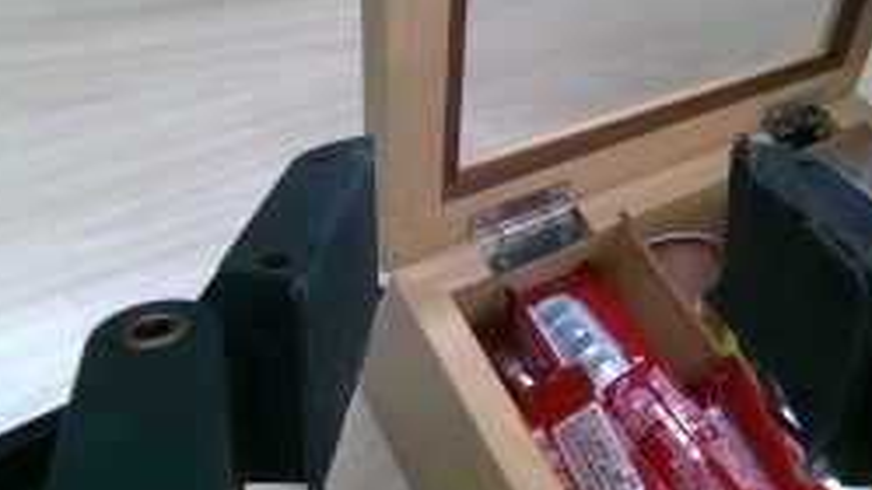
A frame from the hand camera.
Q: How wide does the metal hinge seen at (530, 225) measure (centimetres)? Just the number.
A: 1.8
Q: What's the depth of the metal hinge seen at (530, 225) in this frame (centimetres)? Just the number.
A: 23.4
